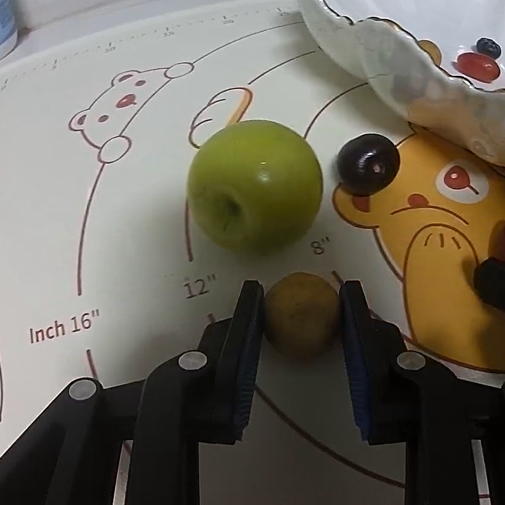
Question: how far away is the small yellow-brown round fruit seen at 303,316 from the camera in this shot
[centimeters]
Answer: I'd say 10.4cm.

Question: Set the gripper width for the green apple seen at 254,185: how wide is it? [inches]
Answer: Roughly 1.8in.

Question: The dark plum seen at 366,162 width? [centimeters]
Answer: Looks like 2.8cm.

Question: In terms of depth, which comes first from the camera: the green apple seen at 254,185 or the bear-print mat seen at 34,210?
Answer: The closer one is the green apple.

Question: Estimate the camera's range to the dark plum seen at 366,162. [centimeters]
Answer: It's 15.1cm away.

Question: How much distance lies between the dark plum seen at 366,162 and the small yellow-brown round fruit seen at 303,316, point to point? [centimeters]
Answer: approx 7.3cm

